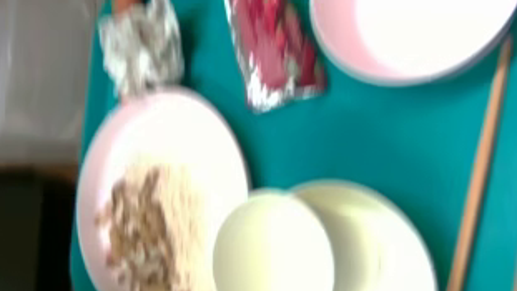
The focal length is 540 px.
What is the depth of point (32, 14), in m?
0.47
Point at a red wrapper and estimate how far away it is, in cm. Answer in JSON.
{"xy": [281, 70], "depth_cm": 35.4}
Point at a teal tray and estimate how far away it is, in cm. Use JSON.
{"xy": [381, 137], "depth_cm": 34.1}
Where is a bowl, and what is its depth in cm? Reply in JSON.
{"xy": [168, 127], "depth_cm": 43.4}
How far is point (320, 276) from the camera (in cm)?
28.7
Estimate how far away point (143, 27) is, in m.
0.42
